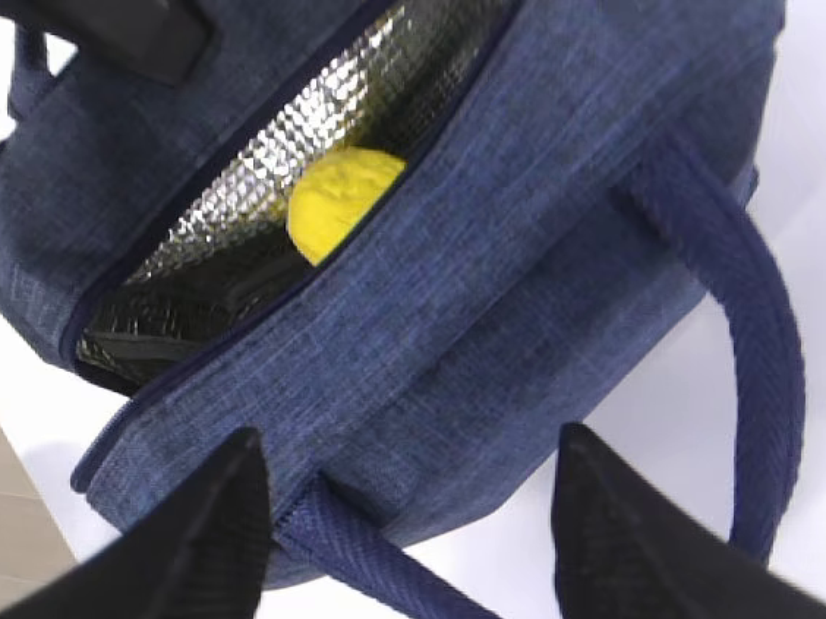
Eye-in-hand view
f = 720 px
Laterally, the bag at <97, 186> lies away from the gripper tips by 8.7 cm to the left.
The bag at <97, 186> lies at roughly 20.9 cm from the camera.
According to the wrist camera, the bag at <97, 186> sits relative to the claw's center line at 2.3 cm up.
